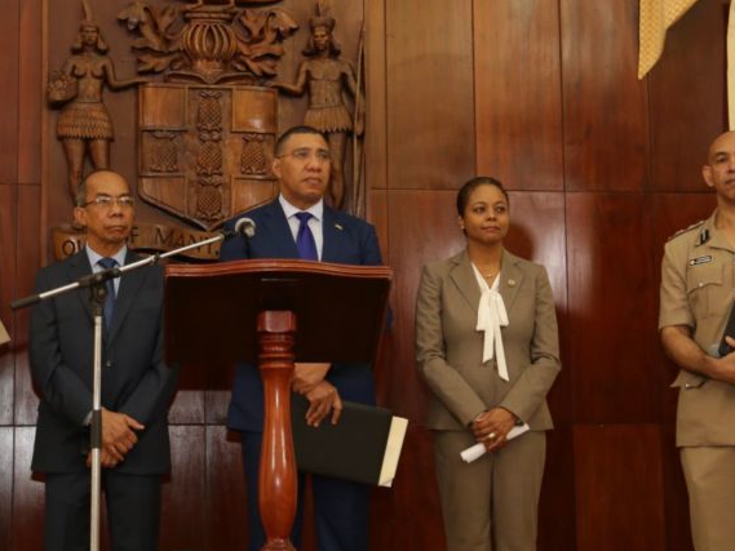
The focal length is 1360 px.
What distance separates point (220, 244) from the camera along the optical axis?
18.4 feet

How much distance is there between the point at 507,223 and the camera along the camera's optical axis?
530 cm

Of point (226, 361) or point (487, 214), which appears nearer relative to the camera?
point (226, 361)

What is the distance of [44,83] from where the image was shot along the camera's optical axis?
220 inches

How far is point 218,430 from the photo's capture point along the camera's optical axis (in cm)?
559

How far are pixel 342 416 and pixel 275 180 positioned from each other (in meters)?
1.45

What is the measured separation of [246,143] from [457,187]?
0.94m

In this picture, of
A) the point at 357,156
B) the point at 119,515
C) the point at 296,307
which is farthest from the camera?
the point at 357,156

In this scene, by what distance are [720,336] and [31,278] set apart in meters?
2.72

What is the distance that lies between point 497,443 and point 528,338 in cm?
47

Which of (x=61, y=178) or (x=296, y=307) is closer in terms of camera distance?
(x=296, y=307)

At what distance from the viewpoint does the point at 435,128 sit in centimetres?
591

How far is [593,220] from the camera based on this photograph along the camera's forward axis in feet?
19.7

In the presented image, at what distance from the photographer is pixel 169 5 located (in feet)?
18.8

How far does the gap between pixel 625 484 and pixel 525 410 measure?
3.49ft

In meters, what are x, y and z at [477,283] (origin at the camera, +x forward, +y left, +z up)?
(5.25, -0.42, -0.03)

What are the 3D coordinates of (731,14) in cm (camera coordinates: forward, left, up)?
(617, -164, 118)

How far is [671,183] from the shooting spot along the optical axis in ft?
19.8

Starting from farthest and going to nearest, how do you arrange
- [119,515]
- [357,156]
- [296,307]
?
1. [357,156]
2. [119,515]
3. [296,307]

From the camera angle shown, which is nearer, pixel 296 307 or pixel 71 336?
pixel 296 307

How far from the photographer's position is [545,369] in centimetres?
515

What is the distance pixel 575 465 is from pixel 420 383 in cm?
76

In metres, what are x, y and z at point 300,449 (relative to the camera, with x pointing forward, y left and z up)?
(4.59, 0.23, -0.59)
